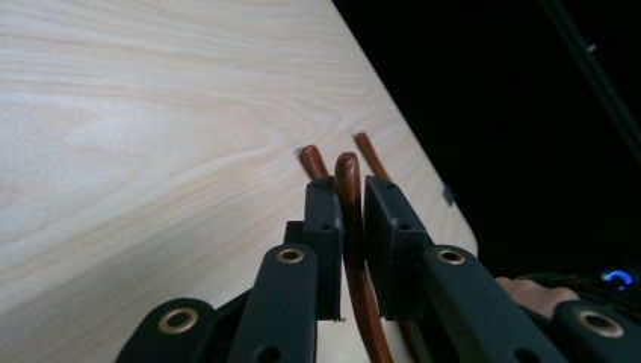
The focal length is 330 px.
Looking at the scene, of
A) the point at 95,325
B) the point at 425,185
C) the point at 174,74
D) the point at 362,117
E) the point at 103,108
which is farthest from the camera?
the point at 425,185

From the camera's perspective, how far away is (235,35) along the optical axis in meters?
0.220

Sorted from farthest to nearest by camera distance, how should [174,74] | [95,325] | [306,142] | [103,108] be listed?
[306,142] → [174,74] → [103,108] → [95,325]

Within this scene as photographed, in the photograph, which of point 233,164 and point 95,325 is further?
point 233,164

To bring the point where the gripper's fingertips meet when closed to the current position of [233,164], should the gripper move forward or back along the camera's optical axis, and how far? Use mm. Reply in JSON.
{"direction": "forward", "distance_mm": 47}

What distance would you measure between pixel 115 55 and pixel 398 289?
0.470 ft

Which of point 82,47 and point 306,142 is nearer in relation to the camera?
point 82,47

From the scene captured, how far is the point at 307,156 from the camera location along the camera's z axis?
0.679 feet

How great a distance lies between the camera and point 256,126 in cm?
19.0

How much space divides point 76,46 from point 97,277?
90mm

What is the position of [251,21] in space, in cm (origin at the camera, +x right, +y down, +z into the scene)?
(-5.2, -12.1, 24.8)

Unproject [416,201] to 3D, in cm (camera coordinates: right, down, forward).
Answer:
(10.1, 2.1, 34.7)

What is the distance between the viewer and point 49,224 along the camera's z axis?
0.299ft

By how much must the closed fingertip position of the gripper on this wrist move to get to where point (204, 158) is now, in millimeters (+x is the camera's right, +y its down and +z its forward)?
(-62, -18, 34)

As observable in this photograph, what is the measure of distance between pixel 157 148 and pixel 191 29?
9.1 centimetres

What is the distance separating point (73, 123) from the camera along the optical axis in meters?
0.110

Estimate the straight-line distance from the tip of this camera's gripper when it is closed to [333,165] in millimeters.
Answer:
128

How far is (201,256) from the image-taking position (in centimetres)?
12.3

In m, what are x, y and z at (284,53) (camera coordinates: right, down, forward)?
(-0.029, -0.104, 0.266)

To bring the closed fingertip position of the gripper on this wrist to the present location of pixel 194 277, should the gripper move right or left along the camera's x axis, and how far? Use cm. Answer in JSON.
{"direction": "left", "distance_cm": 5.5}

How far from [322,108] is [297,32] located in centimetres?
9.3

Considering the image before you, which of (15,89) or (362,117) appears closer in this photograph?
(15,89)

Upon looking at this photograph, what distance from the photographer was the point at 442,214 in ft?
1.304

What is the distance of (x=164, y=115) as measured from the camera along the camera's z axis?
14.1 cm

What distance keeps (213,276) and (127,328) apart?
34 mm

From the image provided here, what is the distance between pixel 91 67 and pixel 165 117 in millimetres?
31

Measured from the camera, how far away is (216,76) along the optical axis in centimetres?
18.3
